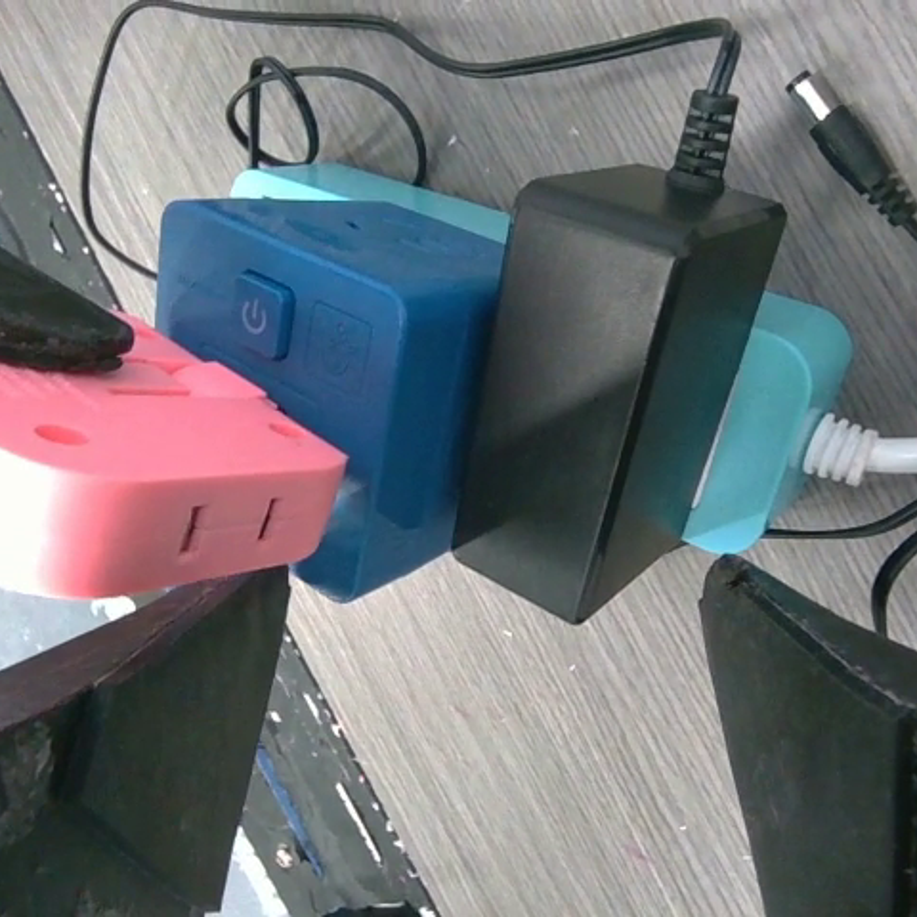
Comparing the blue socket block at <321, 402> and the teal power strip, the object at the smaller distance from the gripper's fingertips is the blue socket block.
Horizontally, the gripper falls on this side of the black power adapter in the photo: left
